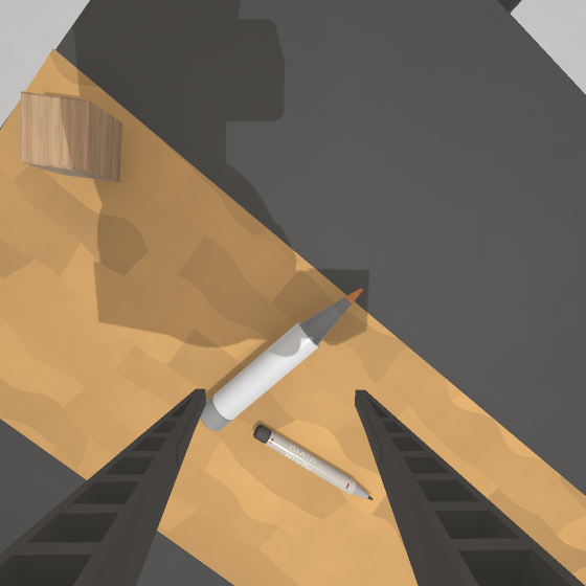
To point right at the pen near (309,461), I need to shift 1.7 cm to the right and 6.9 cm down.
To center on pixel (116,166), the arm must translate left.
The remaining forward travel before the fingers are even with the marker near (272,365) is 3.7 cm.
